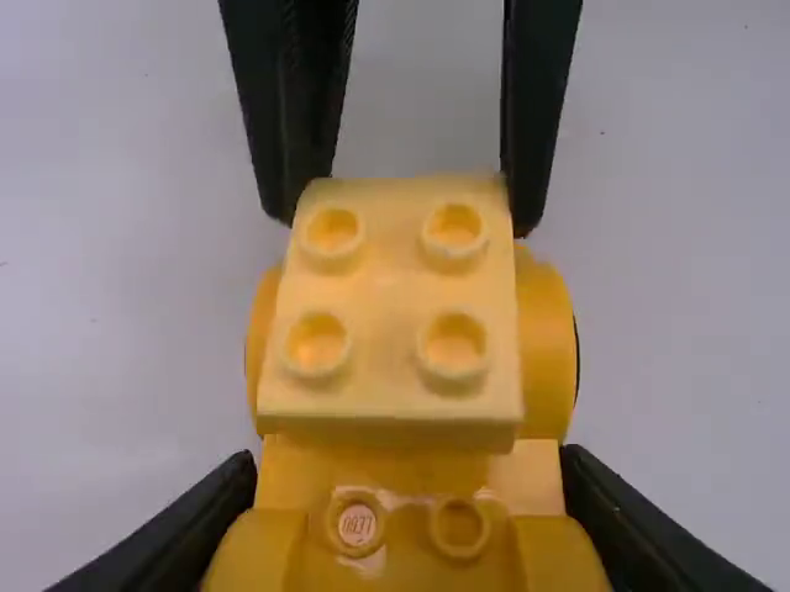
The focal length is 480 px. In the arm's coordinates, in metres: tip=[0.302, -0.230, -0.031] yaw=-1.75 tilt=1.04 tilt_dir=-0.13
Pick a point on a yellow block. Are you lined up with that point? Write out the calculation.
Yellow block: at (393, 344)
Going straight down, the gripper lands at: (408, 475)
Error right in the image: about 0.001 m
Error up in the image: about 0.009 m
Image right, in the arm's axes = (cos(yaw), sin(yaw)) = (cos(-1.75), sin(-1.75)) = (-0.178, -0.984)
Image up, in the arm's axes = (-sin(yaw), cos(yaw)) = (0.984, -0.178)
Move = error right * image right + error up * image up = 0.001 * (-0.178, -0.984) + 0.009 * (0.984, -0.178) = (0.009, -0.003) m
New position = tip + move = (0.302, -0.230) + (0.009, -0.003) = (0.311, -0.233) m
Distance to move = sqrt(0.009^2 + (-0.003)^2) = 0.009 m
Lined up (within 0.02 m)? 0.009 < 0.02, so yes
